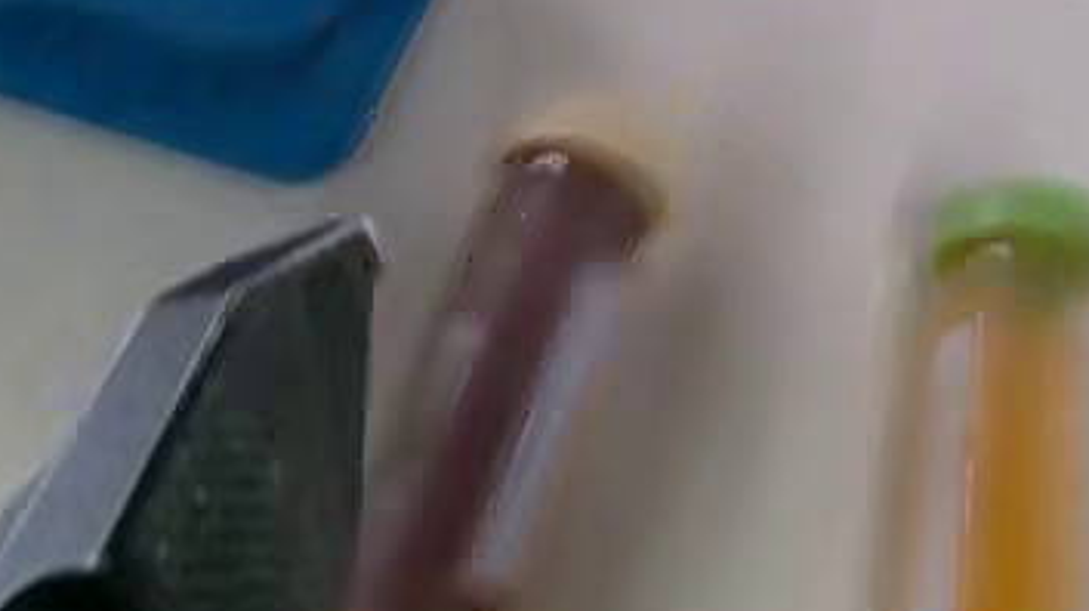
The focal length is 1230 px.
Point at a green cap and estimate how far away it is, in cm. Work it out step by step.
Pixel: (1062, 232)
Edges: (1021, 270), (1031, 181)
Apparent size = √((1031 − 1021)² + (270 − 181)²) = 90 px
Real size ≈ 1.8 cm
Distance = focal length × real size / apparent size = 1230 × 1.8 / 90 = 24.6 cm
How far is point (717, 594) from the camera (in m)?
0.20
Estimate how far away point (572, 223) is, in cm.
21.3
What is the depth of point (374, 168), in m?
0.23
